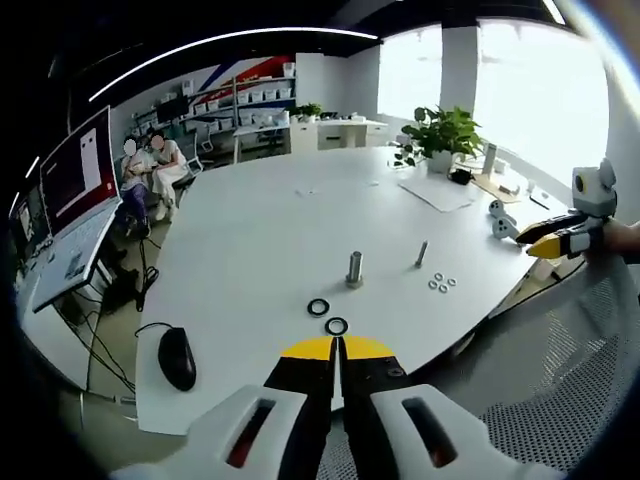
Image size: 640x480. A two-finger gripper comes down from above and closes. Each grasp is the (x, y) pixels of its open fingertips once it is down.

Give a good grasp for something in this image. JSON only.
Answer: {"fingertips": [[340, 261], [369, 276]]}

